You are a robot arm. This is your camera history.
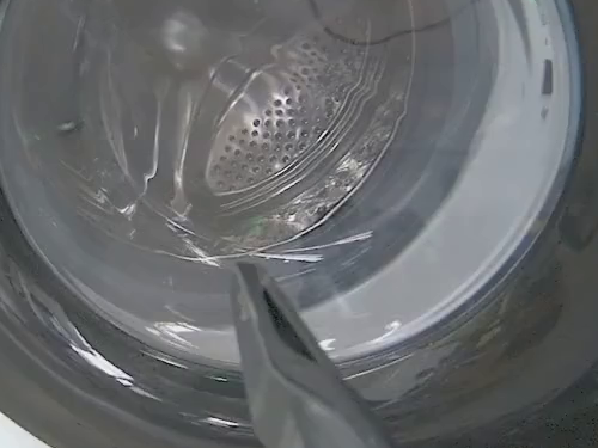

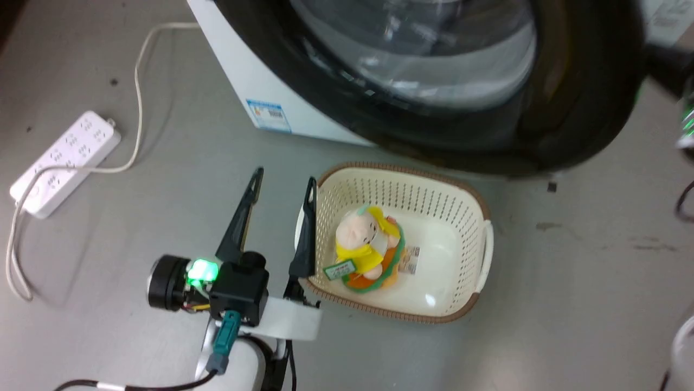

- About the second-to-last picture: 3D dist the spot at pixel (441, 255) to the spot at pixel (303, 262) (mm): 95
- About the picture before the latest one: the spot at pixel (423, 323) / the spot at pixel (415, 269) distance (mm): 40
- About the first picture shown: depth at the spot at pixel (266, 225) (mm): 439
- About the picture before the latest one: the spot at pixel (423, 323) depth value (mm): 459
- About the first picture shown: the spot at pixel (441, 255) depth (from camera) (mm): 454
